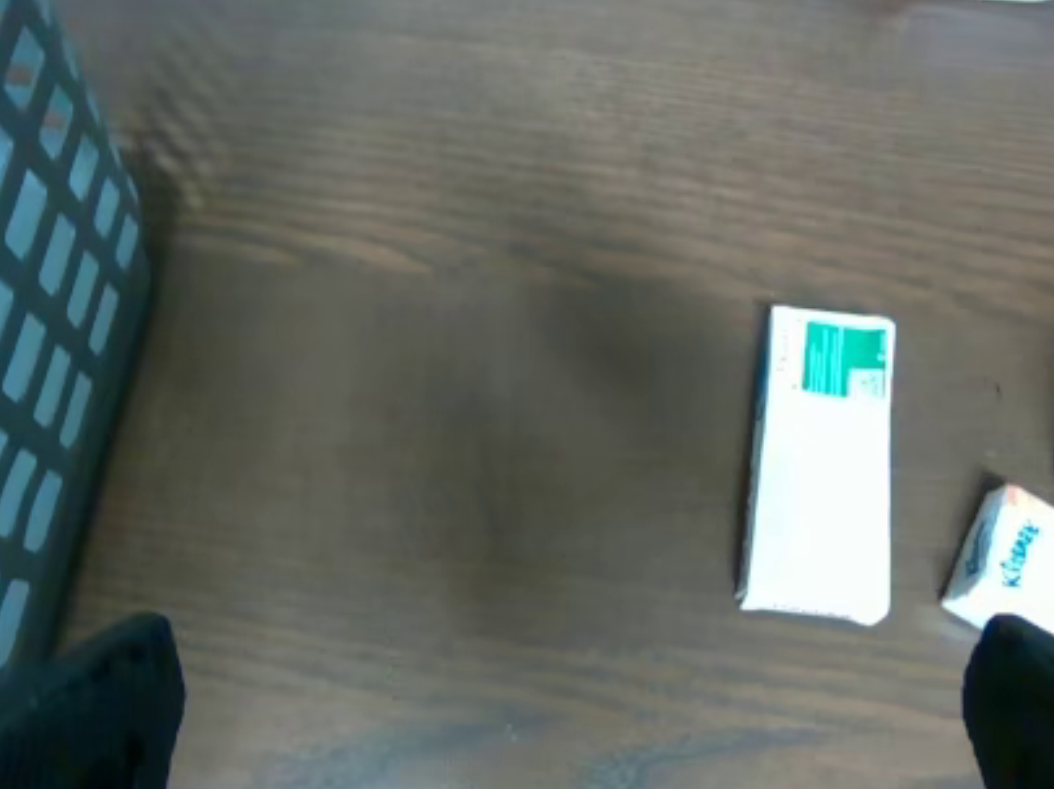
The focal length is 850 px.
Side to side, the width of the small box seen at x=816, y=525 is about 5.1 cm.
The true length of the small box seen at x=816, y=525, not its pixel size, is 12.2 cm.
